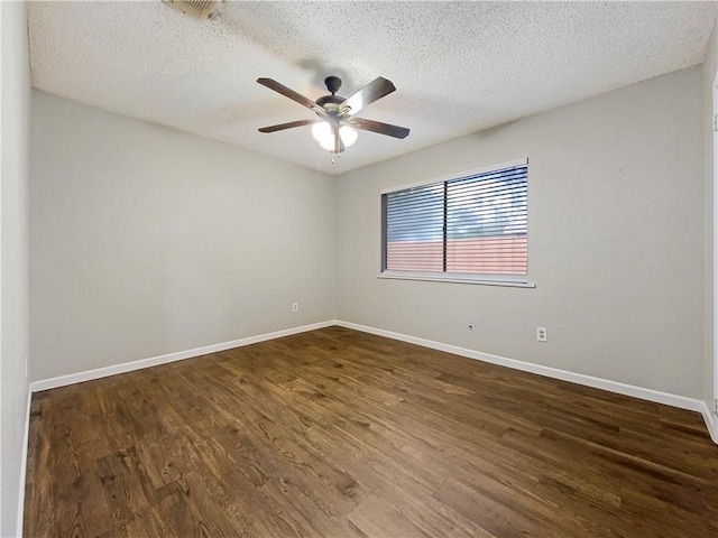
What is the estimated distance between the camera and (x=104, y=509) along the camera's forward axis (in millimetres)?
1248

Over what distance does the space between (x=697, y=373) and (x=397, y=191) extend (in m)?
3.16

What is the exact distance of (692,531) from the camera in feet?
3.75

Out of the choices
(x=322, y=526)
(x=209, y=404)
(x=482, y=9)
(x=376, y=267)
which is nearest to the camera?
(x=322, y=526)

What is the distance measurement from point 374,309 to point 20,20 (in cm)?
375

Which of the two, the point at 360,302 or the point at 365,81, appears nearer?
the point at 365,81

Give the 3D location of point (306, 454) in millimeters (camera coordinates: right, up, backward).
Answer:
(-286, -1017, -1602)

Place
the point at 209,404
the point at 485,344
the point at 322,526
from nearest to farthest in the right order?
1. the point at 322,526
2. the point at 209,404
3. the point at 485,344

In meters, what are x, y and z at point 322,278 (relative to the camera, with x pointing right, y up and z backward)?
(-0.57, -0.15, -4.54)

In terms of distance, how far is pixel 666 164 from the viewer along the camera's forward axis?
83.4 inches

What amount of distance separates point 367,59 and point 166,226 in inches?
97.7

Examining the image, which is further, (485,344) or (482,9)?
(485,344)

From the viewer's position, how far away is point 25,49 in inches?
66.0

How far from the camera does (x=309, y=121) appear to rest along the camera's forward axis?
220 cm

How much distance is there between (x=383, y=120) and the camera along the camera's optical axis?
2.85 m

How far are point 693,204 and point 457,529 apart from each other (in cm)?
259

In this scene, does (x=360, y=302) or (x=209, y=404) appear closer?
(x=209, y=404)

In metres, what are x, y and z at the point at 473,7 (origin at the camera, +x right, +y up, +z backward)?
(0.61, 1.39, -1.55)

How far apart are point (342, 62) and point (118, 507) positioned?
8.87 feet

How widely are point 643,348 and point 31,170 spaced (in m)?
4.91

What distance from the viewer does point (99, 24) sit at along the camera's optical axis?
168 cm

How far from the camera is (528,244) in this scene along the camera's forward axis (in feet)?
9.04

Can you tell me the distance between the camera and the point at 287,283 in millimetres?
4082
